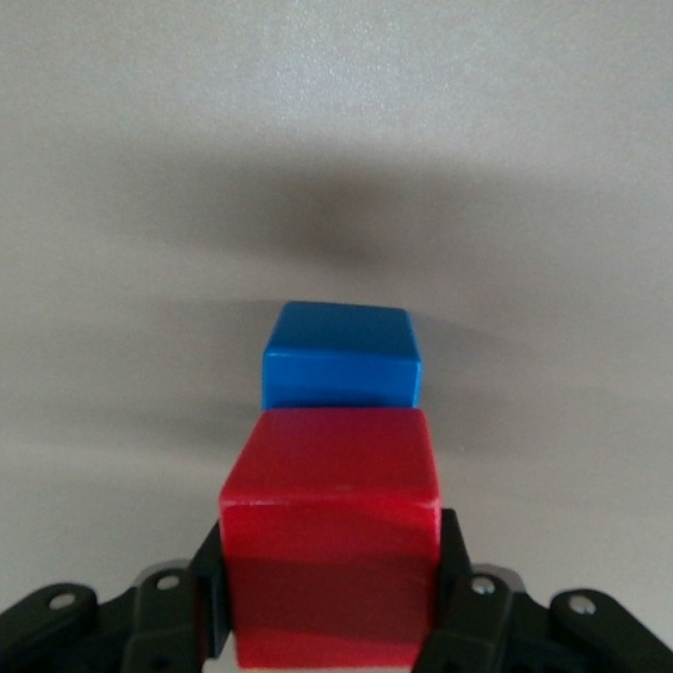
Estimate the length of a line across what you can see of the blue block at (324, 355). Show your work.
Actual size ≈ 4.9 cm
Edges: (264, 355), (418, 355)
Size in the image = 418 − 264 = 154 px
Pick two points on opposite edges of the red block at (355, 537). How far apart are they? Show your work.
Actual size ≈ 5.0 cm
Edges: (222, 537), (438, 537)
Size in the image = 438 − 222 = 216 px
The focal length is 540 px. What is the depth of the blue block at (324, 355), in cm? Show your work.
Depth = focal length × actual size ÷ size in the image = 540 × 4.9 ÷ 154 = 17.2 cm
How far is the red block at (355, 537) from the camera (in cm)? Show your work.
Depth = focal length × actual size ÷ size in the image = 540 × 5.0 ÷ 216 = 12.5 cm
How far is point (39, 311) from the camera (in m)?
0.21
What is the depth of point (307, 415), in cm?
16.6
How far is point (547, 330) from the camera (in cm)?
21.8
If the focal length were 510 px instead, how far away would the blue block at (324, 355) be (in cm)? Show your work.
Depth = focal length × actual size ÷ size in the image = 510 × 4.9 ÷ 154 = 16.2 cm
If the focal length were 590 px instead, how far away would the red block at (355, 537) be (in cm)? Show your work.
Depth = focal length × actual size ÷ size in the image = 590 × 5.0 ÷ 216 = 13.7 cm
